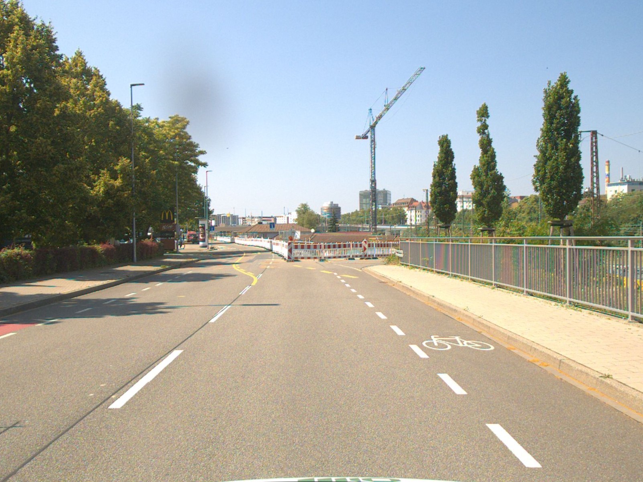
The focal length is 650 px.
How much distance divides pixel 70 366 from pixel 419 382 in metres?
4.26

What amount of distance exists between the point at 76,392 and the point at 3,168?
22.7 metres

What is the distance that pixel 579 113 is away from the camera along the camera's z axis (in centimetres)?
1777

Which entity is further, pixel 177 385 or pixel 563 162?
pixel 563 162

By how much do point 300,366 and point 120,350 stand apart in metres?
2.86

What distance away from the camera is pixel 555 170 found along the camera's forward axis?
17774mm

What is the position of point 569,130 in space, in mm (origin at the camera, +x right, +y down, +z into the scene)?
(6827, -2904, 17949)

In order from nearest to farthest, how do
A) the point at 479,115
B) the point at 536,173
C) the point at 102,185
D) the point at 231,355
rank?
the point at 231,355 → the point at 536,173 → the point at 479,115 → the point at 102,185

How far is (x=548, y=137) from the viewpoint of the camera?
1804 cm

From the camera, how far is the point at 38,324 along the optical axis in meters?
12.3

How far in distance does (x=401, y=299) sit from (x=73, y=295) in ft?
29.8

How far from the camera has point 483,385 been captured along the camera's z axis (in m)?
6.93

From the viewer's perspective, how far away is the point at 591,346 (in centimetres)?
845

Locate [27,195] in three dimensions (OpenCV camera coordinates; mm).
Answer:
(-11195, -1667, 24596)

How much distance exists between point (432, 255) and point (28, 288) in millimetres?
14693

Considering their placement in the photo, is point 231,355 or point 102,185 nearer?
point 231,355

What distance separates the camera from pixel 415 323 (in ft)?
38.8

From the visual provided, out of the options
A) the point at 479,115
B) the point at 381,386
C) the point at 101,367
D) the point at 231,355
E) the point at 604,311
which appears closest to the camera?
the point at 381,386

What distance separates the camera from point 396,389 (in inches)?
263

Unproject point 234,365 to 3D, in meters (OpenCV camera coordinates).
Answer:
(-1.06, 1.45, 7.92)

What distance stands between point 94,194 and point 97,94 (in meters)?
10.8

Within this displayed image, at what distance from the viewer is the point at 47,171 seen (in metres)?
24.9
